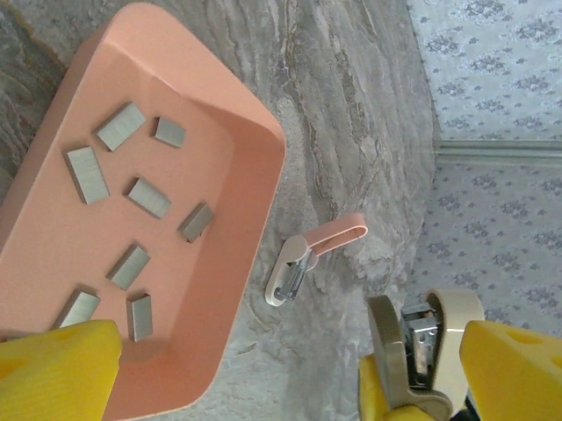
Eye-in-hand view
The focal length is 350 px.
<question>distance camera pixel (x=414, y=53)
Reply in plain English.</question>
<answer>56.2 cm or so.</answer>
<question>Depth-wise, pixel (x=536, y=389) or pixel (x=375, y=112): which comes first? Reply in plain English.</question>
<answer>Pixel (x=536, y=389).</answer>
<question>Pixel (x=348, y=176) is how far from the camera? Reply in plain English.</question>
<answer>Around 41.7 cm.</answer>
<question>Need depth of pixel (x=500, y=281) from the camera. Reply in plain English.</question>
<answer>The depth is 68.8 cm.</answer>
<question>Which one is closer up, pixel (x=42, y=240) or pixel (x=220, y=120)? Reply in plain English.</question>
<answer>The closer one is pixel (x=42, y=240).</answer>
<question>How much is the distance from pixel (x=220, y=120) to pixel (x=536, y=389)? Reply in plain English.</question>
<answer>About 21.5 cm apart.</answer>
